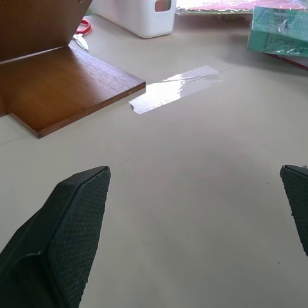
Input: please estimate depth for point (30, 158)
Use inches. Answer in JSON.
Output: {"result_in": 9.4}
Input: i need the depth for point (101, 102)
Use inches. Answer in JSON.
Output: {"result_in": 11.7}
Input: Point (202, 126) or point (116, 23), farther from camera? Answer in JSON.
Output: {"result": "point (116, 23)"}
Input: Work out how far point (214, 81) is from the camera's viewpoint. Use inches. Answer in JSON.
Output: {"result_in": 14.5}
Input: Determine whether point (152, 218) is positioned at a distance of less than 4 inches from the camera. Answer in JSON.
Output: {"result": false}
Input: How much distance separates the camera from point (24, 57)? Use inches. Answer in JSON.
Output: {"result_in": 14.7}
Input: What is the true 3D distance from point (116, 23) to point (24, 57)? Use inches. Answer in JSON.
Output: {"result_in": 9.5}
Input: how far point (101, 102) from point (214, 81)
Use inches. Answer in JSON.
Output: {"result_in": 6.7}
